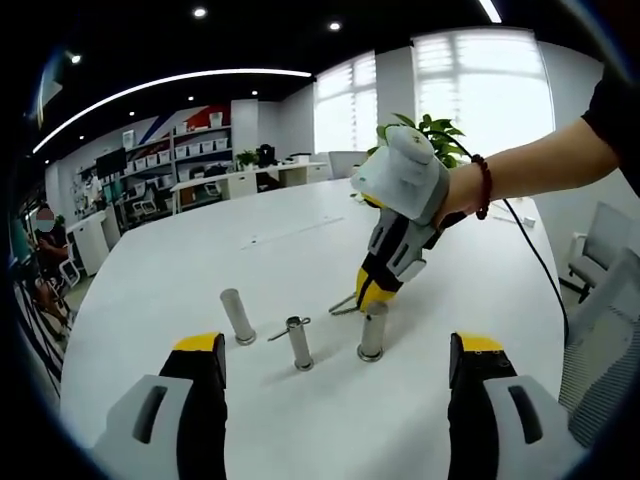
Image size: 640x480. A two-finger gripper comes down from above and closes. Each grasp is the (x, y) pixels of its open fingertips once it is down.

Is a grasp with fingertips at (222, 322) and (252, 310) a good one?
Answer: Yes

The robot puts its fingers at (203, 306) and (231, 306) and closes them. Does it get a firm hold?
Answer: No

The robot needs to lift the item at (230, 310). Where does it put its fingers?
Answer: [[219, 314], [255, 318]]

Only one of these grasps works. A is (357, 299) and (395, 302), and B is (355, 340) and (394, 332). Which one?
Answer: B

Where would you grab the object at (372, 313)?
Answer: [[351, 329], [395, 334]]

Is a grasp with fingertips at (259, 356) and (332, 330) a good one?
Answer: Yes

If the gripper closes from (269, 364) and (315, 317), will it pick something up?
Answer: Yes

